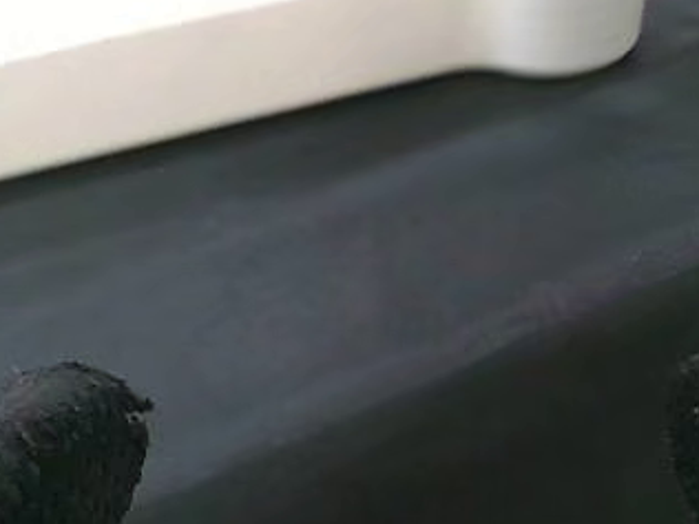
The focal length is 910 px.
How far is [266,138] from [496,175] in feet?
0.24

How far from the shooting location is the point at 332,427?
0.640ft

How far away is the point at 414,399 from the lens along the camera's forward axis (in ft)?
0.66

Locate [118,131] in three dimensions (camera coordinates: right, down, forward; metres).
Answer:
(-0.070, -0.039, 0.276)

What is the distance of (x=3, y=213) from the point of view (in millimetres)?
266

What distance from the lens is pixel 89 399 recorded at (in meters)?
0.09

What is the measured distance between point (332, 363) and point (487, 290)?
0.141 ft

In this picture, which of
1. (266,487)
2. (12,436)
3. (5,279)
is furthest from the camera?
(5,279)

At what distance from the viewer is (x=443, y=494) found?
207 mm

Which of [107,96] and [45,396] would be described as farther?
[107,96]

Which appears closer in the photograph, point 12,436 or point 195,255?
point 12,436

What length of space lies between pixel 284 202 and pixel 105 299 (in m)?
0.06

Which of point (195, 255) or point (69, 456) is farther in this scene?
point (195, 255)

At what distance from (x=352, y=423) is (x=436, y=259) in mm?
54

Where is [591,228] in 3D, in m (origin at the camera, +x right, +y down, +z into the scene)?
(0.062, -0.008, 0.234)

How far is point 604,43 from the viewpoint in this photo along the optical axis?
0.936ft

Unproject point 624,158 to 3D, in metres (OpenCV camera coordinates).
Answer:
(0.076, -0.028, 0.255)

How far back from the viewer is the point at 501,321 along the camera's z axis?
0.21 meters

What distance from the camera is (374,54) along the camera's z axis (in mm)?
286

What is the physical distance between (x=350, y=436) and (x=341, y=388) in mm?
11

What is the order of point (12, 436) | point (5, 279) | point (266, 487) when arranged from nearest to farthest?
1. point (12, 436)
2. point (266, 487)
3. point (5, 279)

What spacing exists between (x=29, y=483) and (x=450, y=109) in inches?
9.01

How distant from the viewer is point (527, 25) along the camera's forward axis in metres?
0.28
